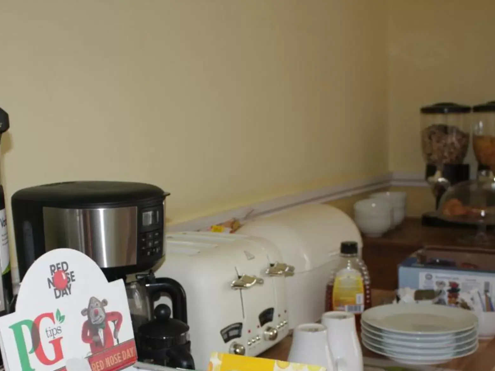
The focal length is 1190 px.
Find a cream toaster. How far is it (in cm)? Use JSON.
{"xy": [229, 291], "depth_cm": 195.9}
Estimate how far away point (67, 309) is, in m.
1.536
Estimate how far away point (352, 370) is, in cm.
198.6
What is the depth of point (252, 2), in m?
2.646
